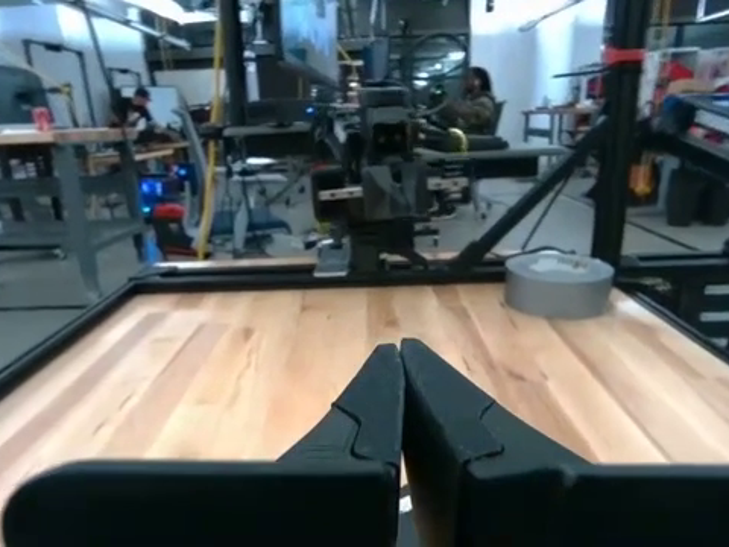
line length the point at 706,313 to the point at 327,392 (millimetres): 659
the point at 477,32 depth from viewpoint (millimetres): 4552
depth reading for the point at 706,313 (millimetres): 783
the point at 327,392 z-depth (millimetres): 479
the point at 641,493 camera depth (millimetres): 35
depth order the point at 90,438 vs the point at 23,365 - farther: point at 23,365
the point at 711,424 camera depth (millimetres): 411
